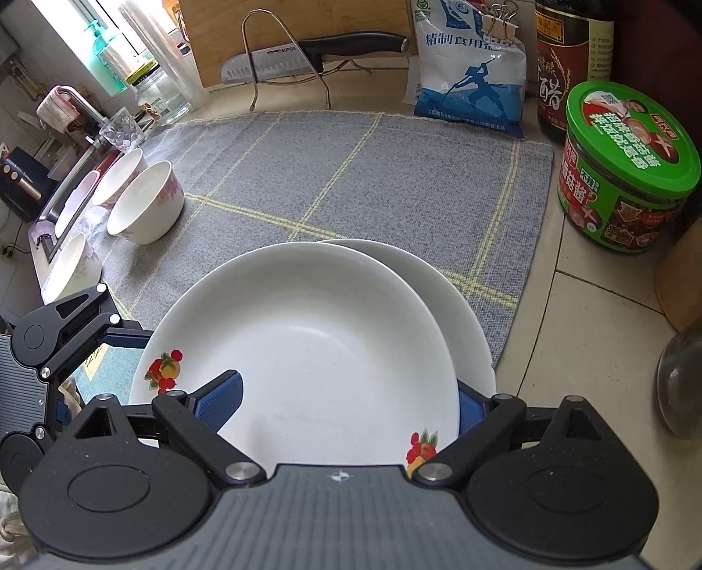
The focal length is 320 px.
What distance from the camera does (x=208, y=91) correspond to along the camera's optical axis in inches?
20.32

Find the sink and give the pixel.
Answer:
[67,184]

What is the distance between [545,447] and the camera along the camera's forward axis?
56 millimetres

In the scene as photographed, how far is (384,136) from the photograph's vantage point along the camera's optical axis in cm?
28.4

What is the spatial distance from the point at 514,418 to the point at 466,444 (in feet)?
0.064

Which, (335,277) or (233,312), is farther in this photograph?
(233,312)

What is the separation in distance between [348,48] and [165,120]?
1.557 feet

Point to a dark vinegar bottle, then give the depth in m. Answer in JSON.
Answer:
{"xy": [571, 66], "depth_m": 0.146}

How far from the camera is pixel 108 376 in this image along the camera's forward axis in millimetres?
275

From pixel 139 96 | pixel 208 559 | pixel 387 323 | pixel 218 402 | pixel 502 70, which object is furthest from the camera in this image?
pixel 139 96

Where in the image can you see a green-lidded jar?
[623,171]

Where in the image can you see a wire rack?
(302, 59)

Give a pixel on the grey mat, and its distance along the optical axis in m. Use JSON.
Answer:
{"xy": [351, 176], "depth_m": 0.273}

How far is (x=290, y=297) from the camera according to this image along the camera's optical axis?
0.545 ft

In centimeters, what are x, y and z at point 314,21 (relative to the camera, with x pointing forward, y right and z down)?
(27.1, -2.9, -32.1)

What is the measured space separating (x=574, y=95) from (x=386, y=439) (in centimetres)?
23.1

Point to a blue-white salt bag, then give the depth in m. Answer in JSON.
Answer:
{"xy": [474, 75], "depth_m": 0.217}

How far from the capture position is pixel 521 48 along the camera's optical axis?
189 mm

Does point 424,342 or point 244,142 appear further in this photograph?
point 244,142

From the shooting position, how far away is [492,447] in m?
0.064

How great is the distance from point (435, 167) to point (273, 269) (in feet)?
0.552

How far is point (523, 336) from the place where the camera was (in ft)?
0.560

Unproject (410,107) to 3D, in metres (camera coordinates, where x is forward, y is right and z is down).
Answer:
(0.300, 0.075, -0.207)
